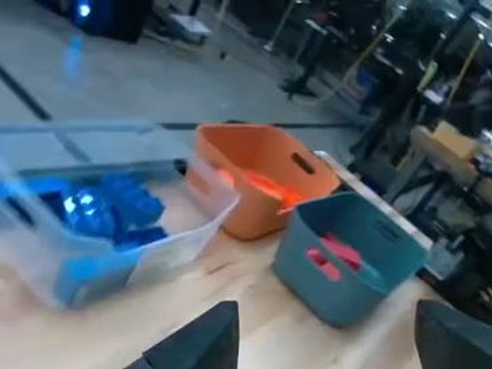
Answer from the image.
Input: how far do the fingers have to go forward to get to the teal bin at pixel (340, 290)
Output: About 31.8 cm.
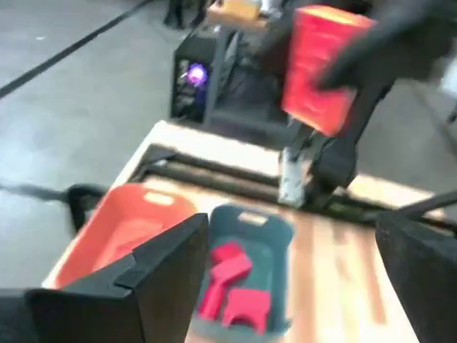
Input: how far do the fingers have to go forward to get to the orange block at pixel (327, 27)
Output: About 7.1 cm.
